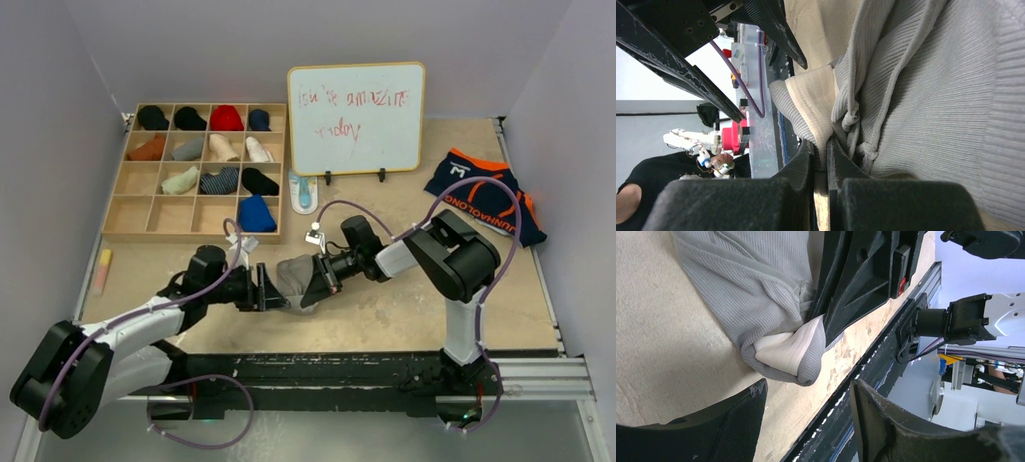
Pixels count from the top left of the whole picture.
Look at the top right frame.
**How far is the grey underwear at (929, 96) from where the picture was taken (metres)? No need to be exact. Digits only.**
0.10

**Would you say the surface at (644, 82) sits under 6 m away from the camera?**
Yes

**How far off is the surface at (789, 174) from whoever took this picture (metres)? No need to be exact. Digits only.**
0.08

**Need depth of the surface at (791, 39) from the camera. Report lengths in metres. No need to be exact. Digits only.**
0.16

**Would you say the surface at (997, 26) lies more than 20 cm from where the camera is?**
No

